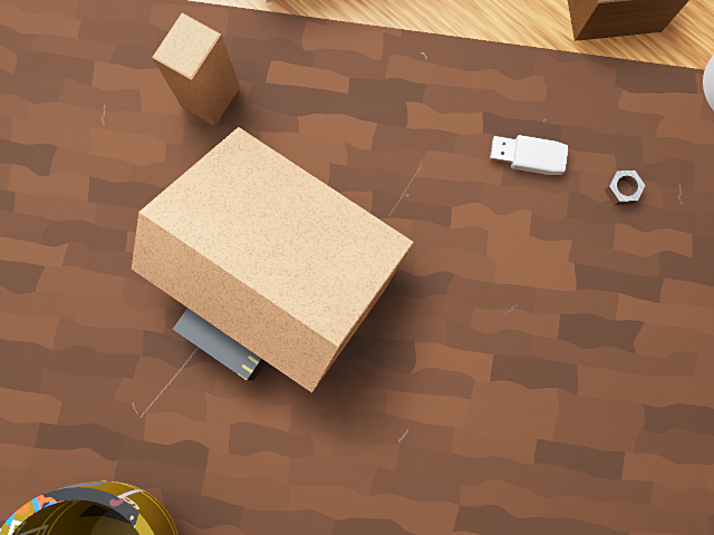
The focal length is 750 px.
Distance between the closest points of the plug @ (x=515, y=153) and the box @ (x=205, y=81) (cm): 13.7 cm
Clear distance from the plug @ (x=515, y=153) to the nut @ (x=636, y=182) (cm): 2.4 cm
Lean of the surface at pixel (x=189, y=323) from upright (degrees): 90 deg
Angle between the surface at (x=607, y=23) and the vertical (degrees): 0 deg
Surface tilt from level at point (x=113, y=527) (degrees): 0 deg
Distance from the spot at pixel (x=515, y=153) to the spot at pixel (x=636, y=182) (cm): 6.4 cm
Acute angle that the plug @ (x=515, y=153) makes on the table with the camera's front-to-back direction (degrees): 84 deg
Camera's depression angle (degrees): 81 deg
